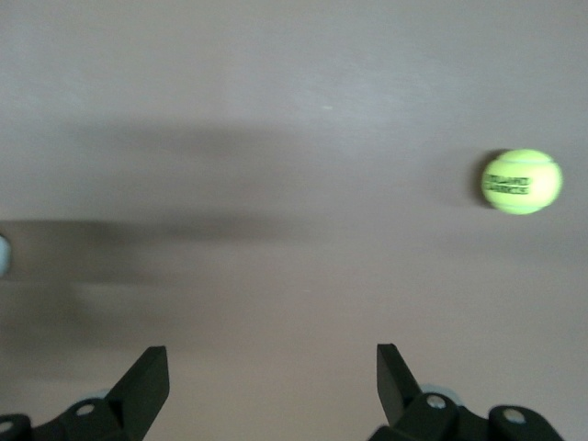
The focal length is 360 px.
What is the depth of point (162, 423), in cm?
48.9
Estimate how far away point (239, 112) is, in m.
0.38
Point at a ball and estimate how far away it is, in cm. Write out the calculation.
Position in the image: (522, 181)
Endpoints: (521, 149), (521, 214)
Size in pixels = 214 - 149 = 65 px
Real size ≈ 6.7 cm
Depth = focal length * real size / size in pixels = 360 * 6.7 / 65 = 37.1 cm
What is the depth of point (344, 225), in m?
0.42
